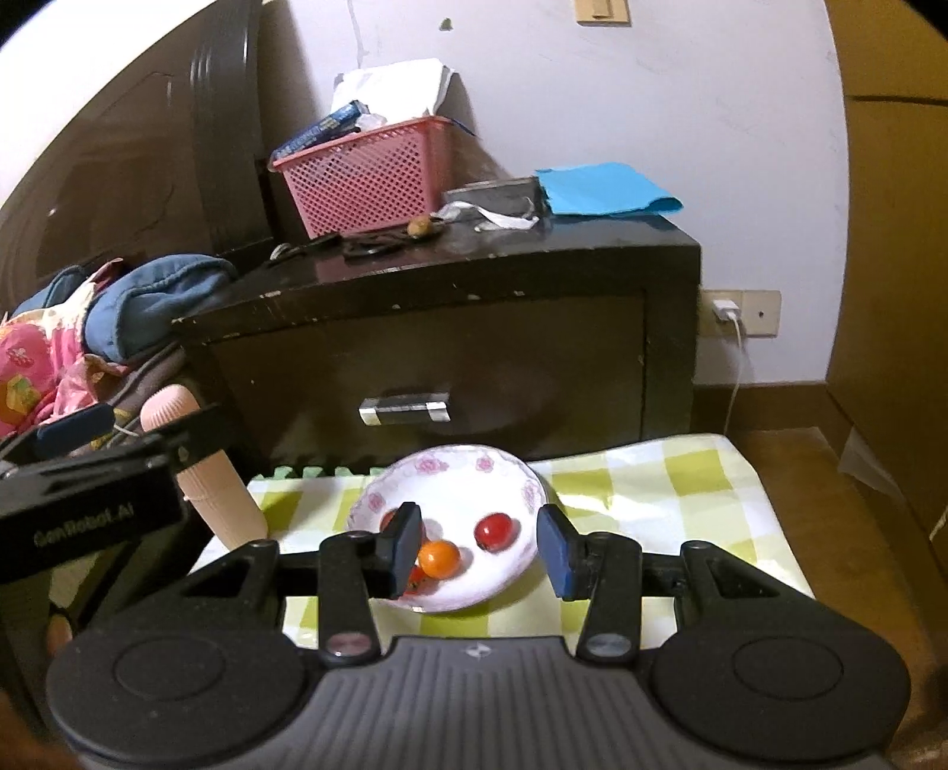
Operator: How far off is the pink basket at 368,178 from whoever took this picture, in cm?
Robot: 53.9 cm.
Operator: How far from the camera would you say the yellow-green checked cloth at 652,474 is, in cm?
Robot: 40.1 cm.
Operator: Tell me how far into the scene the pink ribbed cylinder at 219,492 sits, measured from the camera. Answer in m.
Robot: 0.367 m.
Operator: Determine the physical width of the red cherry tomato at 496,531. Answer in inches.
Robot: 1.4 in.
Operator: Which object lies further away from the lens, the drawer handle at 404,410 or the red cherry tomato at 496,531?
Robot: The drawer handle.
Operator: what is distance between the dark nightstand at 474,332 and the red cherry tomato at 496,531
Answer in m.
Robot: 0.173 m.
